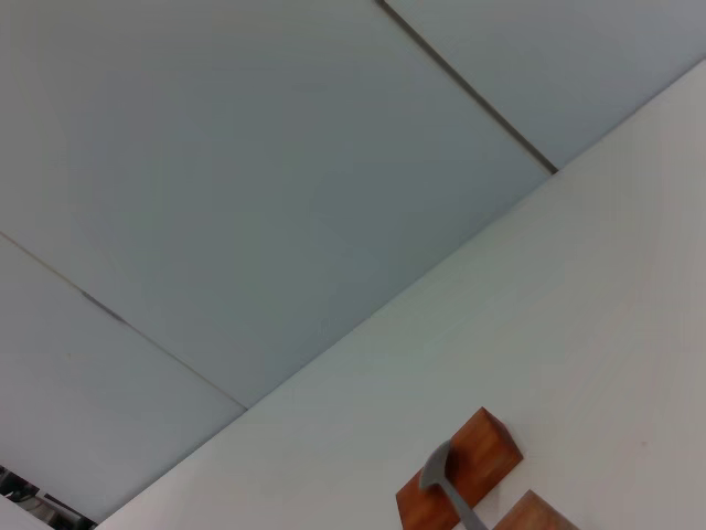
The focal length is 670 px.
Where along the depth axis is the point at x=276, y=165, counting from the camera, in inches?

About 20.1 in.

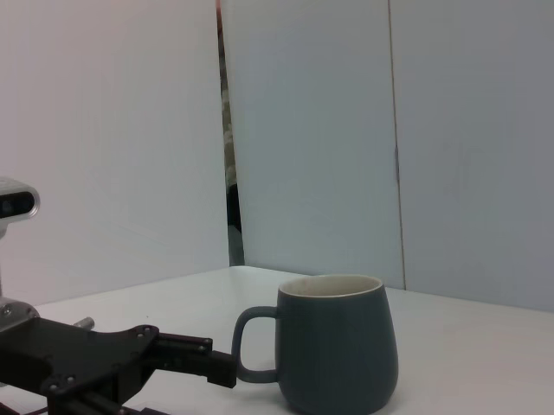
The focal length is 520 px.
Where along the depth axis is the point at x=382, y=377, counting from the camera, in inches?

About 14.3 in.

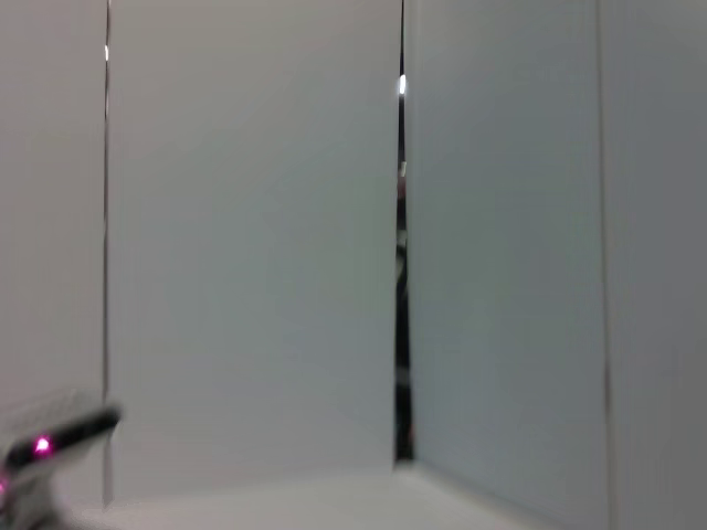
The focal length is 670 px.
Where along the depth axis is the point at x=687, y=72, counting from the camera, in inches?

About 22.1 in.

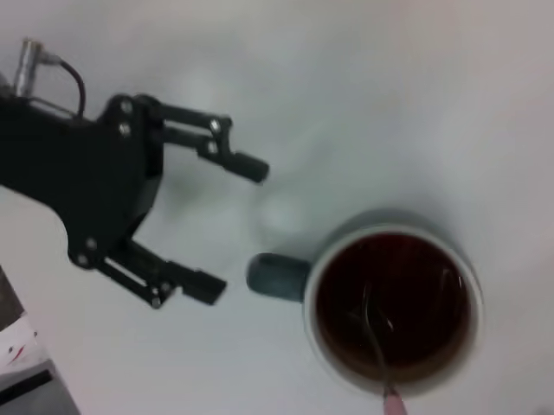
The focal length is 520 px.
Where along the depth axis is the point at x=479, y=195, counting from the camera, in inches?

About 12.2 in.

